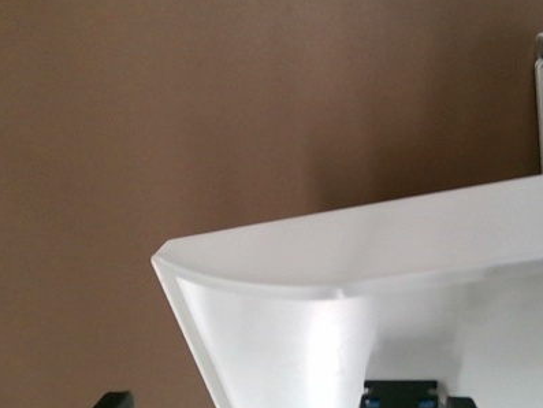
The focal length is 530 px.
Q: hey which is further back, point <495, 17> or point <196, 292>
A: point <495, 17>
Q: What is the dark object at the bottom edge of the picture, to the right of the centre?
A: It appears to be a black part of the gripper, with small bluish patches.
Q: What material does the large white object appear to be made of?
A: The large white object appears to be made of smooth, glossy plastic.
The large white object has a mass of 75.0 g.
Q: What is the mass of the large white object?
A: The mass of the large white object is 75.0 g.
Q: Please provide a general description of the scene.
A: A large, glossy white object with angled sides occupies the lower right of the view against a plain brown surface. Dark parts, apparently belonging to a gripper, are visible along the bottom edge, and a narrow pale object is partly visible at the right edge.
